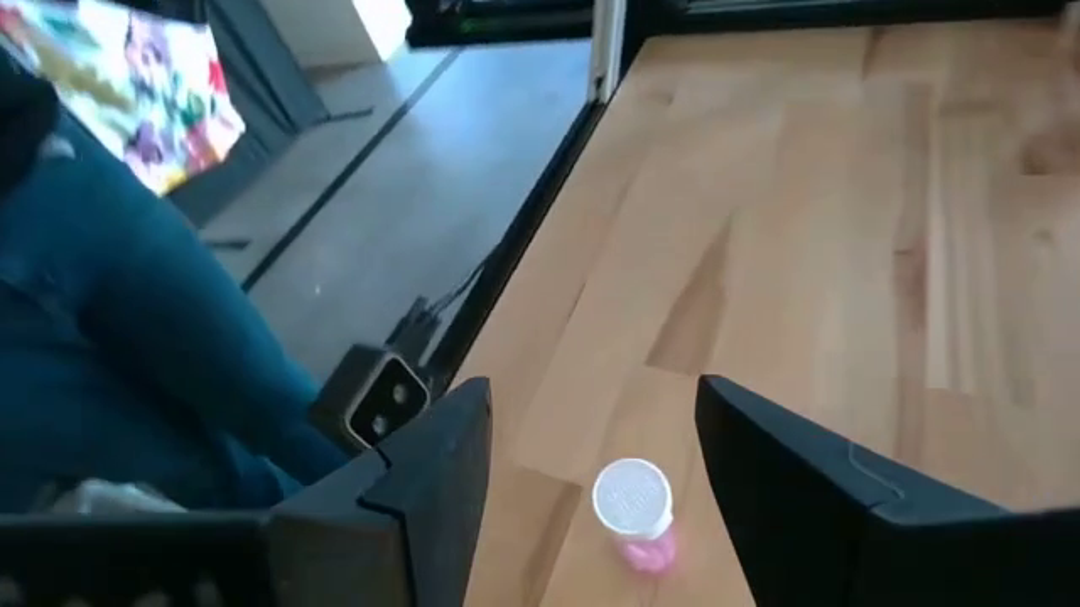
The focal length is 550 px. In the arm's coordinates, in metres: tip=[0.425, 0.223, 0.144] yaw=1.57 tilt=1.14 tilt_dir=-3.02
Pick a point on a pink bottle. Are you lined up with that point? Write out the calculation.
Pink bottle: pixel (637, 510)
Where the gripper would land, going straight down: (670, 603)
Error right in the image ≈ -0.003 m
Error up in the image ≈ 0.012 m
Image right, in the arm's axes = (cos(yaw), sin(yaw)) = (cos(1.57), sin(1.57)) = (0.001, 1.000)
Image up, in the arm's axes = (-sin(yaw), cos(yaw)) = (-1.000, 0.001)
Move = error right × image right + error up × image up = -0.003 × (0.001, 1.000) + 0.012 × (-1.000, 0.001) = (-0.012, -0.003) m
New position = tip + move = (0.425, 0.223) + (-0.012, -0.003) = (0.413, 0.220) m
Distance to move = √((-0.012)² + (-0.003)²) = 0.012 m
Lined up (within 0.02 m)? 0.012 < 0.02, so yes
